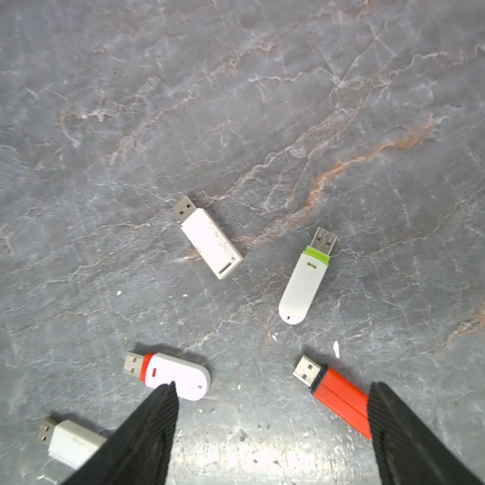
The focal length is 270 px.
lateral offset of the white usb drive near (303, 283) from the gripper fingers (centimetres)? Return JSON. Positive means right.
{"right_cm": 1.7}

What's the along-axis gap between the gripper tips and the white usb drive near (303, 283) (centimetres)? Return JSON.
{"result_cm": 6.8}

